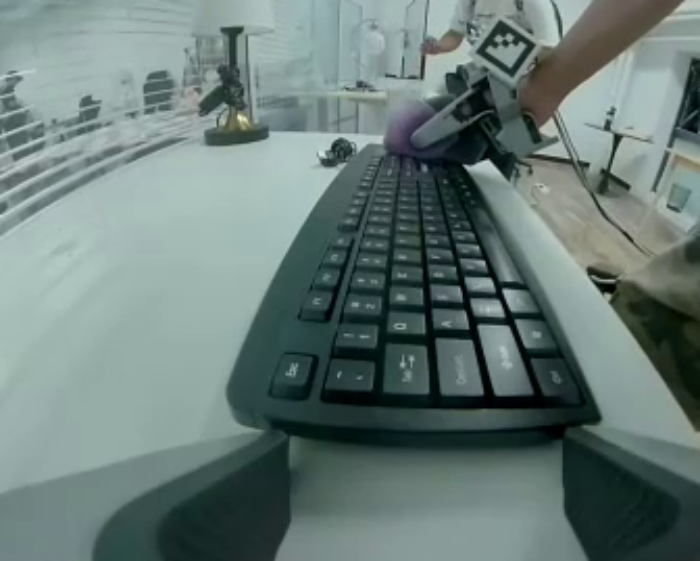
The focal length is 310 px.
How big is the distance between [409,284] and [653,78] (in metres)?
4.80

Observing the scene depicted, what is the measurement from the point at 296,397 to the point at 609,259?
217.4 cm

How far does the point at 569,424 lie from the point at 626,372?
0.07 metres

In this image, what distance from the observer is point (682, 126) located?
2.05 metres

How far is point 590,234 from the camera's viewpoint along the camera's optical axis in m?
1.83

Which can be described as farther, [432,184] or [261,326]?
[432,184]

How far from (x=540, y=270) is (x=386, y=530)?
19.4 centimetres

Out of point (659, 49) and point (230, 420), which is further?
point (659, 49)

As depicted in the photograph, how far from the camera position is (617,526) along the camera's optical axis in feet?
0.14

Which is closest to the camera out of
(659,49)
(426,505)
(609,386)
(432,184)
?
(426,505)

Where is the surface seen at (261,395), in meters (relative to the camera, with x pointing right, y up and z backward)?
(-0.030, -0.037, -0.103)

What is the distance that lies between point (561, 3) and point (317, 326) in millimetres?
4552

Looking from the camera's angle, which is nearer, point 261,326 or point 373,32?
point 261,326

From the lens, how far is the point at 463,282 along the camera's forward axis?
0.15 m

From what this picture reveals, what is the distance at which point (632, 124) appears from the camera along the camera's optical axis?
8.877ft

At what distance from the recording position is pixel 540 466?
88 mm

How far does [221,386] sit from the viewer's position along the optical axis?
0.13 meters

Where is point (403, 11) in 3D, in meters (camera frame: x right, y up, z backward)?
(0.410, 2.922, -2.786)

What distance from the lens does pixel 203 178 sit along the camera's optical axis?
0.40 m

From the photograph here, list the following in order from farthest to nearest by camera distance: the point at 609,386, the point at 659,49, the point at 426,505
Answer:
1. the point at 659,49
2. the point at 609,386
3. the point at 426,505

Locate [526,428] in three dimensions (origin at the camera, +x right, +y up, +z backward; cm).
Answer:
(5.6, -5.1, -8.7)

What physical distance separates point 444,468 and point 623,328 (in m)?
0.15

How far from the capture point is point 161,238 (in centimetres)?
26.0
